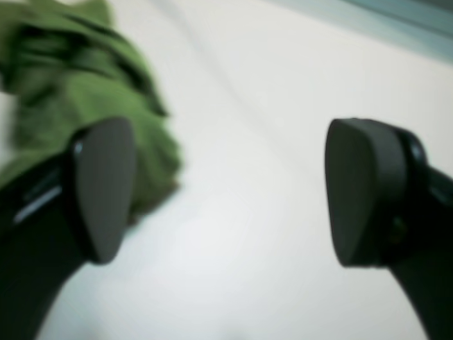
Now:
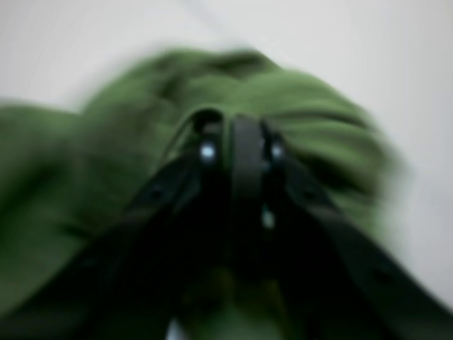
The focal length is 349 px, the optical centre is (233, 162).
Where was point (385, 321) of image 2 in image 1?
on the gripper
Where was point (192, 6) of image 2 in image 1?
[296, 106]
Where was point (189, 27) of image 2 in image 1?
[296, 132]
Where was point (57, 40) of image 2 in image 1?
[176, 132]
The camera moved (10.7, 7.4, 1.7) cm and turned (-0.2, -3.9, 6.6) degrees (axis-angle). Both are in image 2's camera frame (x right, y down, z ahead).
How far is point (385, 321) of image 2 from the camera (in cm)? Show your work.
Match in image 1: it moves with the camera, so can't triangulate
Depth by eye ≈ 5.3 cm
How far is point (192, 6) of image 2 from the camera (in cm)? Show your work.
Match in image 1: (296, 106)
Lens distortion: small
Corrected for the turn = (296, 106) rotated by (0.2, 3.9, -6.6) degrees = (314, 96)
Parallax in x = 314 - 192 = 122 px
Pixels from centre = 314 - 233 = 81 px
Depth = (focal length · move right - pixels from centre · move ahead) / parallax = (349 · 10.7 - 81 · 1.7) / 122 = (3734.3 - 137.7) / 122 = 3596.6 / 122 = 29.5 cm
